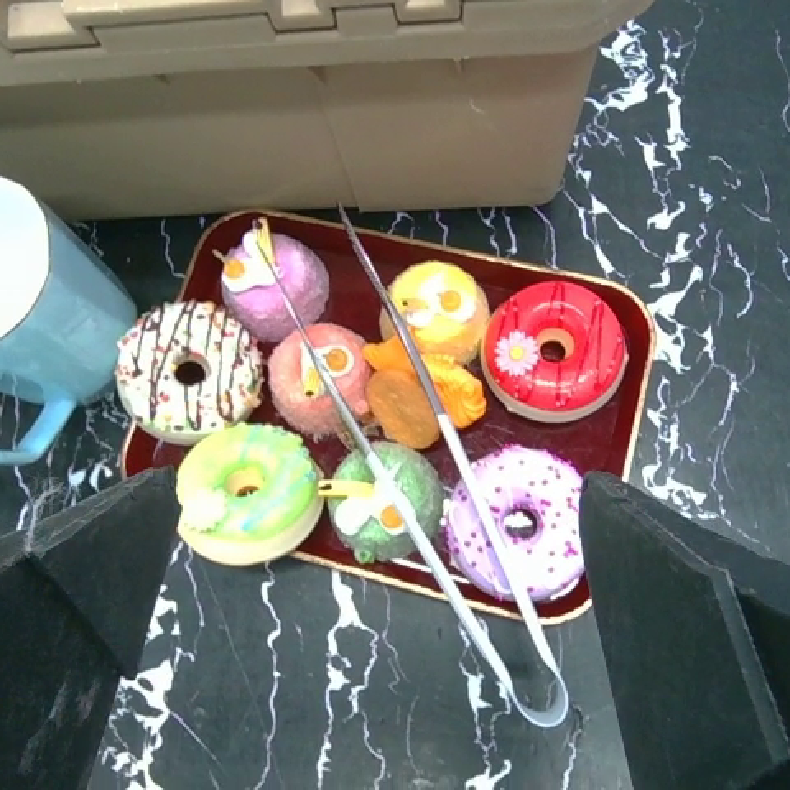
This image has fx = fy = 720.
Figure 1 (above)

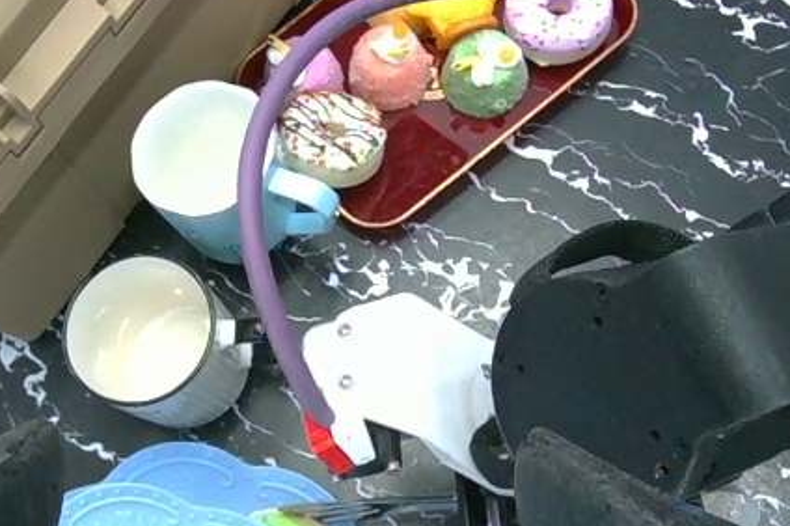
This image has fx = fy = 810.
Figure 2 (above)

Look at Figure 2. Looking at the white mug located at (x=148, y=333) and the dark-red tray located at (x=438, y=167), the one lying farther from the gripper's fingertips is the dark-red tray.
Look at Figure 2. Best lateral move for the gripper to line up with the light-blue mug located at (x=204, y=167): left.
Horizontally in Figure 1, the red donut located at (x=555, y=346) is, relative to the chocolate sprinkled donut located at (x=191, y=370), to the right.
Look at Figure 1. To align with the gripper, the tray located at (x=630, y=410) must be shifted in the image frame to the left.
